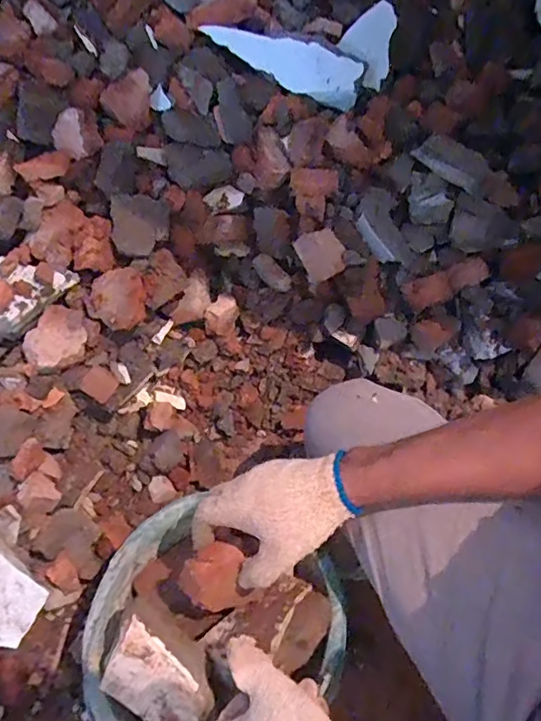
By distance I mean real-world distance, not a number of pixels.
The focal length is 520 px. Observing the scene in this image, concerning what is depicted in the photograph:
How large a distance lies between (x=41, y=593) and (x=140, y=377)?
0.965 ft

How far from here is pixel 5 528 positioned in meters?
0.64

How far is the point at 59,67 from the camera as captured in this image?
71.7cm

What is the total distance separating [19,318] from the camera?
26.63 inches

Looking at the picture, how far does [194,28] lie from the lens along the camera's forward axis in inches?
28.60

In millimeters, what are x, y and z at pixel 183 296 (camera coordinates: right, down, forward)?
(-131, -96, 777)

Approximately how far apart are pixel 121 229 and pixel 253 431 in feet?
1.18

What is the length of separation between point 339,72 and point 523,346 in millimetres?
481

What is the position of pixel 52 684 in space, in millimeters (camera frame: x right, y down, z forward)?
(-266, 396, 644)

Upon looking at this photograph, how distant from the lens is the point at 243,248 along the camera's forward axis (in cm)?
84.4

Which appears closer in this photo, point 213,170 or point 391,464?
point 391,464

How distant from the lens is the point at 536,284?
74.3 centimetres

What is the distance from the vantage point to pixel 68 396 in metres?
0.70

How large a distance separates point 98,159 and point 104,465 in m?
0.43

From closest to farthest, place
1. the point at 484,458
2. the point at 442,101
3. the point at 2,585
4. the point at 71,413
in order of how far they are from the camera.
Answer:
the point at 484,458 < the point at 2,585 < the point at 71,413 < the point at 442,101

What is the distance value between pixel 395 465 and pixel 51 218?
1.804ft

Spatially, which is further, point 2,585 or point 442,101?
point 442,101

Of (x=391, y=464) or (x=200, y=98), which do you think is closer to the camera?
(x=391, y=464)

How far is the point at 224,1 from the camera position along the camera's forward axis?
2.437ft

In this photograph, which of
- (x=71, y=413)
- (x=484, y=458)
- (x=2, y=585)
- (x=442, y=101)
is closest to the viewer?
(x=484, y=458)

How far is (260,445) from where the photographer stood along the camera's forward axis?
2.677 feet

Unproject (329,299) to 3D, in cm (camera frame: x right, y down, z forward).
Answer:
(9.0, -9.3, 78.8)

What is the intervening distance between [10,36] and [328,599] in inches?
32.85
